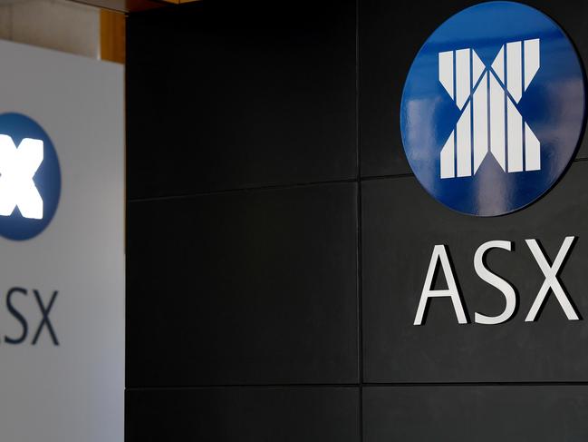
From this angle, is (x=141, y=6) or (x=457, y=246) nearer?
(x=457, y=246)

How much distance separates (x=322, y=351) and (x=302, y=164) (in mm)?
678

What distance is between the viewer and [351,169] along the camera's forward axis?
409 centimetres

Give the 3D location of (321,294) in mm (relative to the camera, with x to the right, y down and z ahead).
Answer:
(97, 262, 4133)

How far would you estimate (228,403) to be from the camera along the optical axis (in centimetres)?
430

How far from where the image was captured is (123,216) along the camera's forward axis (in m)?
7.14

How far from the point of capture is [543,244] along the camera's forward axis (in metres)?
3.65

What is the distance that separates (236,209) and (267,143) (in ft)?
0.90

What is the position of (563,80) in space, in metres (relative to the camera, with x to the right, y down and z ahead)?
(0.84, -0.44, 3.62)

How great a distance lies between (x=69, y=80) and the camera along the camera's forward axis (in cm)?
692

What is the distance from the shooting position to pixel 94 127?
701 cm

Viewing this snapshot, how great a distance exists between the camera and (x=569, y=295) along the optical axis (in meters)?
3.57

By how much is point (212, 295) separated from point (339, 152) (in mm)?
752

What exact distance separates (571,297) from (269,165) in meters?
1.27

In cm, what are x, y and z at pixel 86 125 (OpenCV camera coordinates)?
(-125, -57, 699)

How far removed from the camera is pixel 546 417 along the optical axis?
3.60 meters

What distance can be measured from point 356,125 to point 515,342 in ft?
3.17

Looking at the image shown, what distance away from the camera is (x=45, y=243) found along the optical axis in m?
6.75

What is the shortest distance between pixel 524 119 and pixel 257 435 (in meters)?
1.50
